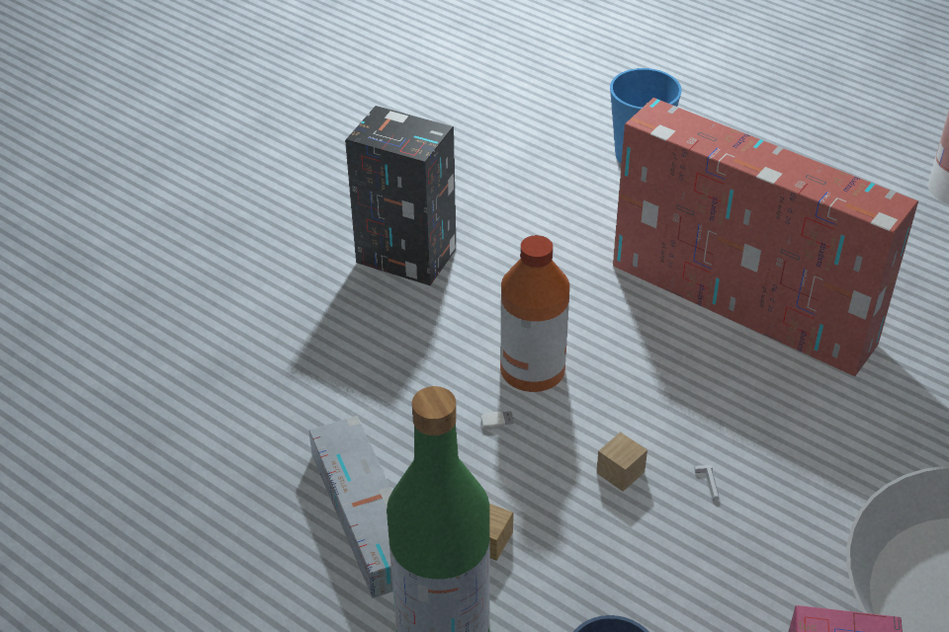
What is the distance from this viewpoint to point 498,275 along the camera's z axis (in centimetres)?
147.0

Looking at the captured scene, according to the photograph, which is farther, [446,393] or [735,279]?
[735,279]

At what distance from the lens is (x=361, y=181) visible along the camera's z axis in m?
1.398

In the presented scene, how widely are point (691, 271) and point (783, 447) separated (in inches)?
8.55

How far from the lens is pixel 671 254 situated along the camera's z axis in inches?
55.64

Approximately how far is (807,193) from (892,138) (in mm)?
428

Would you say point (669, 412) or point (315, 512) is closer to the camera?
point (315, 512)

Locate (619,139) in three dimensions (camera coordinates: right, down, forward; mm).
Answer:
(166, -203, 1581)

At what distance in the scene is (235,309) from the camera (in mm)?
1434

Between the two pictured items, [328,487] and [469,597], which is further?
[328,487]

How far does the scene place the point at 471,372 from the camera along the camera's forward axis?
1.366m

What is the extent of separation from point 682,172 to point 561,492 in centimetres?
33.5

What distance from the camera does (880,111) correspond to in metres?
1.679

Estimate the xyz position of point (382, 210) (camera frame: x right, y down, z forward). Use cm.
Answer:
(-9.5, -10.8, 141.4)

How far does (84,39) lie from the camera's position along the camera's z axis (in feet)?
5.921

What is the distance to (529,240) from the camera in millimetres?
1263

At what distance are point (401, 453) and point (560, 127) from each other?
0.540 metres
